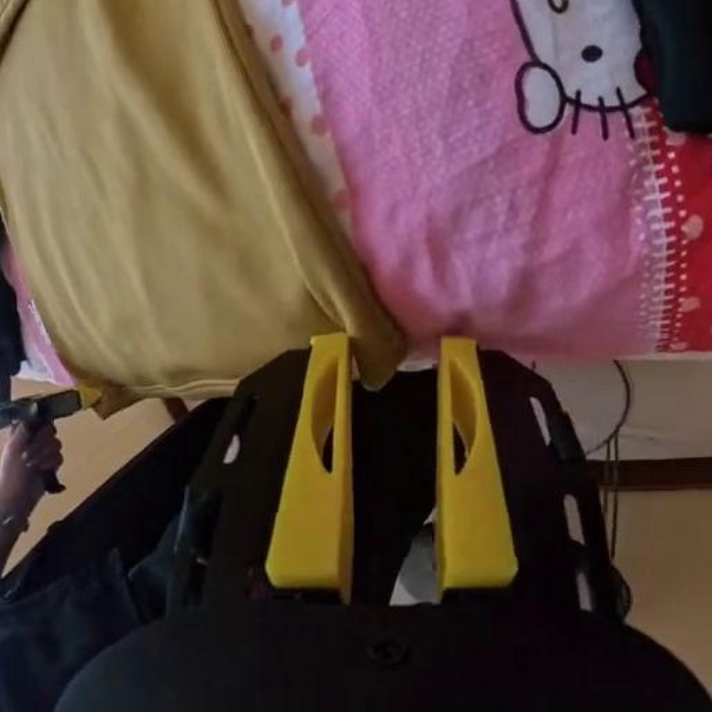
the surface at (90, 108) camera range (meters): 0.172
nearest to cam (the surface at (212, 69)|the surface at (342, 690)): surface at (342, 690)
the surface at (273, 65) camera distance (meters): 0.132
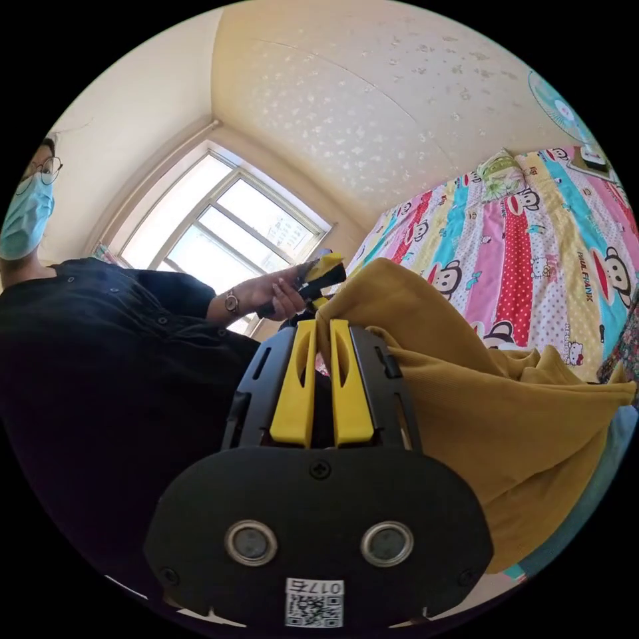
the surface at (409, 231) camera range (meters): 0.985
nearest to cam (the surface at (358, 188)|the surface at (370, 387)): surface at (370, 387)
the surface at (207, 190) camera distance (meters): 1.580
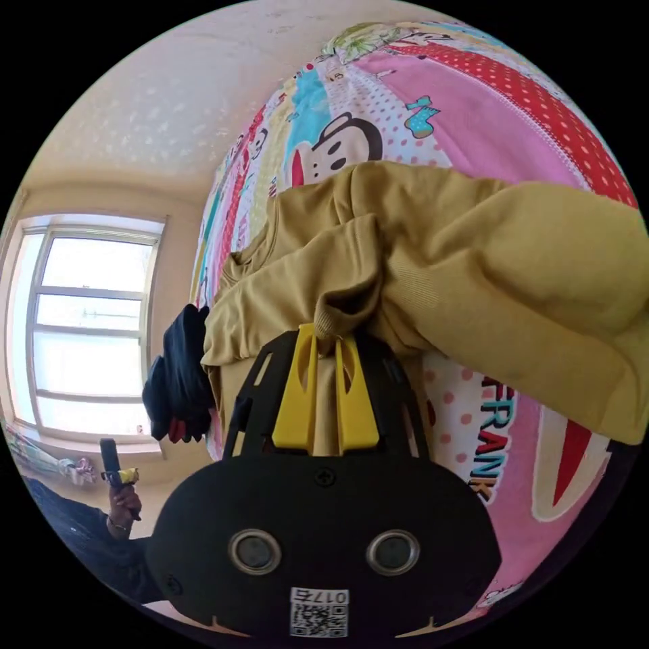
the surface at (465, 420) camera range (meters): 0.092
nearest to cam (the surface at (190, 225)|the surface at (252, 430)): surface at (252, 430)
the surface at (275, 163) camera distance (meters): 0.275
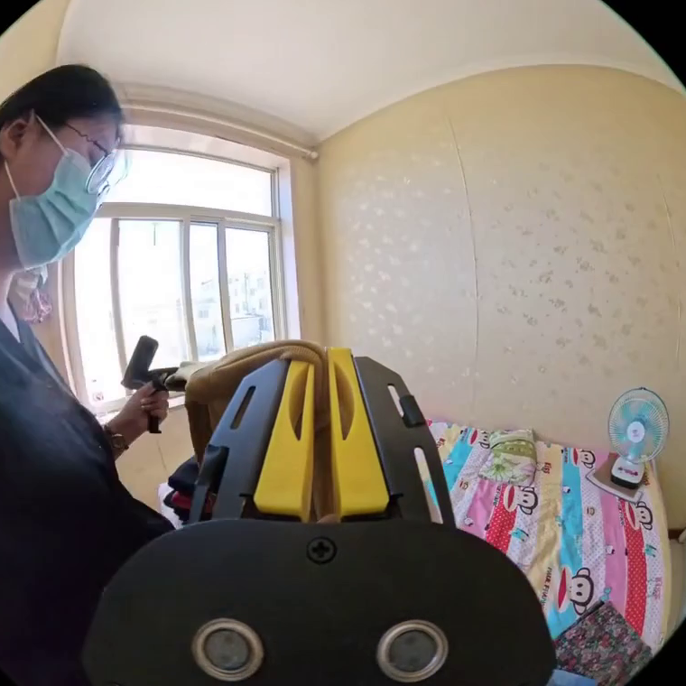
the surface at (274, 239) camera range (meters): 2.095
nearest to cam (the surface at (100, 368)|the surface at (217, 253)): surface at (100, 368)
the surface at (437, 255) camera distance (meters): 1.507
